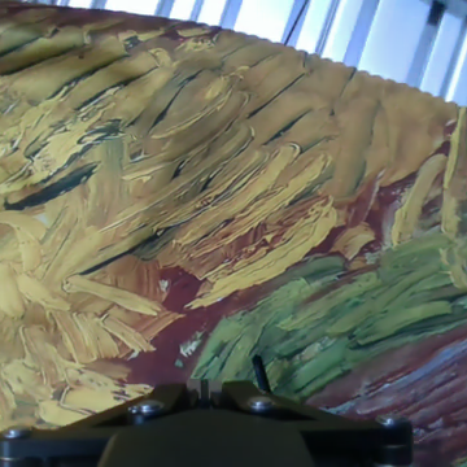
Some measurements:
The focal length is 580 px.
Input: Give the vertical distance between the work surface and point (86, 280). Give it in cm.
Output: approximately 0.0 cm
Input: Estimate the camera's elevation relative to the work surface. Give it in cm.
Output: approximately 35.0 cm
